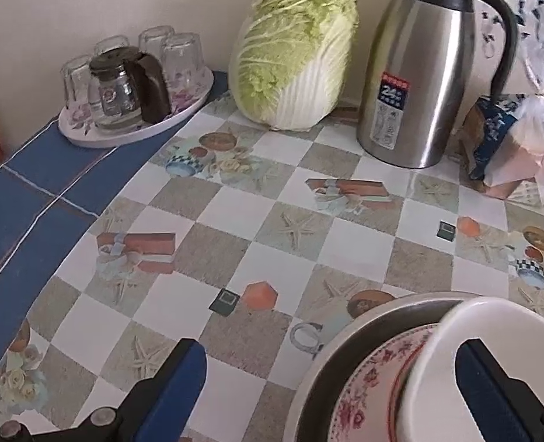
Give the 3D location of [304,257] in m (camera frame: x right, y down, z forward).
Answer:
(0.031, 0.035, 0.341)

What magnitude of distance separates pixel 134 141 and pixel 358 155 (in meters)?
0.310

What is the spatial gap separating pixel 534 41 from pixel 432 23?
118 mm

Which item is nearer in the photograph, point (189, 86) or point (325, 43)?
point (325, 43)

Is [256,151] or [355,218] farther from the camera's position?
[256,151]

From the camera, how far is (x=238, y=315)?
300 millimetres

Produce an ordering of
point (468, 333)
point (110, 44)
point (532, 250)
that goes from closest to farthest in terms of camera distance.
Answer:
point (468, 333), point (532, 250), point (110, 44)

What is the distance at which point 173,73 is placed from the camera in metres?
0.541

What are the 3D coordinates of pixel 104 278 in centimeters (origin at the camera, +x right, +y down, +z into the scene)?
(-16.9, 5.4, 32.7)

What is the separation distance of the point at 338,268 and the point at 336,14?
0.906 feet

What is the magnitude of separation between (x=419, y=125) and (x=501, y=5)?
0.589ft

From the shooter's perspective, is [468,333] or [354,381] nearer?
[468,333]

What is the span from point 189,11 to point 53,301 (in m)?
0.513

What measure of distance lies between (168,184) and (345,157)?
0.222 metres

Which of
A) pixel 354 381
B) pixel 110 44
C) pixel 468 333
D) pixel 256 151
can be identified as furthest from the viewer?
pixel 110 44

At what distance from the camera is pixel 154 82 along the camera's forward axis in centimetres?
44.1

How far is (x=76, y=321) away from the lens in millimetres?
295

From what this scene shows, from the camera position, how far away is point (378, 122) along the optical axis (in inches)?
16.39

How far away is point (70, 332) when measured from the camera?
28.7 cm

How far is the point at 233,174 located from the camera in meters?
0.422

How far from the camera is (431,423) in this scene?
0.129m

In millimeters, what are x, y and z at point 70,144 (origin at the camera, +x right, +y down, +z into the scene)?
(-317, -122, 488)

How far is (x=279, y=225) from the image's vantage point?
368mm
